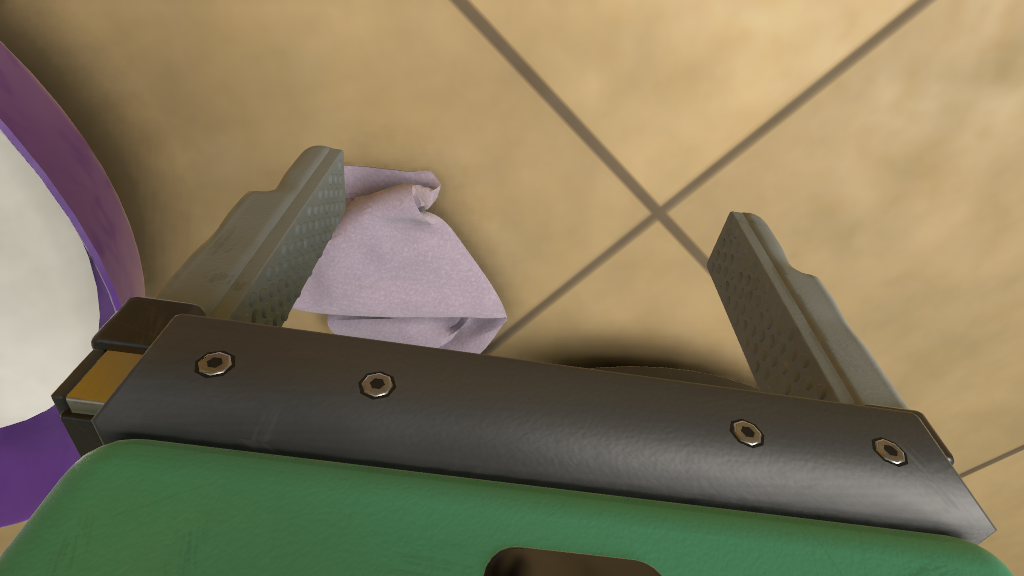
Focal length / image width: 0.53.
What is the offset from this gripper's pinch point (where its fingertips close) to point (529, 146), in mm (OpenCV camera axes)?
(6, -83, 250)

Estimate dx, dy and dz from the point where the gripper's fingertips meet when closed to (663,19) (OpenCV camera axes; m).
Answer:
(0.094, -0.155, 0.204)

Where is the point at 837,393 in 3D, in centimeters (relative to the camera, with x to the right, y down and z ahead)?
(6.2, 2.0, 10.5)

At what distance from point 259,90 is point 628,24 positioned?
10.15 inches

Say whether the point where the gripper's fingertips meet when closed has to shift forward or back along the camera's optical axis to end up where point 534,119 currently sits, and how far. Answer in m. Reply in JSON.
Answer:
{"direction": "forward", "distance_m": 0.239}

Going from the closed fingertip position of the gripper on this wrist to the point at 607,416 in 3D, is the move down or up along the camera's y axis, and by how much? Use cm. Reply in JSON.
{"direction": "down", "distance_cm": 4.0}

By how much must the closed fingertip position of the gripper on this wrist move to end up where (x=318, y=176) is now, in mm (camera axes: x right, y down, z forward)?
(-56, -5, -24)

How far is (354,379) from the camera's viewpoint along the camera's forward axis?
0.073 m

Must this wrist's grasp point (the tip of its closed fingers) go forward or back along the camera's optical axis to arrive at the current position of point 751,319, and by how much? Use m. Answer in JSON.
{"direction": "back", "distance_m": 0.024}

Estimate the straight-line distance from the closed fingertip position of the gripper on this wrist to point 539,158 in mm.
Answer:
266

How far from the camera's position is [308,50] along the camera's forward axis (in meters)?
0.374

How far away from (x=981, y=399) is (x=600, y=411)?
2.261 ft

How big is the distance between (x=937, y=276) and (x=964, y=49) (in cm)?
19.5

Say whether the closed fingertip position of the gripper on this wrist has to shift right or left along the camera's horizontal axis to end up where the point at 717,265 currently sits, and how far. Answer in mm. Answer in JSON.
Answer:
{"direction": "right", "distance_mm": 53}

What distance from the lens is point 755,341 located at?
0.447 feet

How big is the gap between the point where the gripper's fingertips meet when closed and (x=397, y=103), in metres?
0.270

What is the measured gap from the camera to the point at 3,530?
2.175ft

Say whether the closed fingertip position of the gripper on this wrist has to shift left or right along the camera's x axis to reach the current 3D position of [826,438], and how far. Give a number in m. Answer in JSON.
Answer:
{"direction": "right", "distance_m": 0.037}

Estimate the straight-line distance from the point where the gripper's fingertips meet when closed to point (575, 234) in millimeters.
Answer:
296

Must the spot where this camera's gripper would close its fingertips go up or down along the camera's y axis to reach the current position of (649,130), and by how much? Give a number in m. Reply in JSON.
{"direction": "up", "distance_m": 0.093}
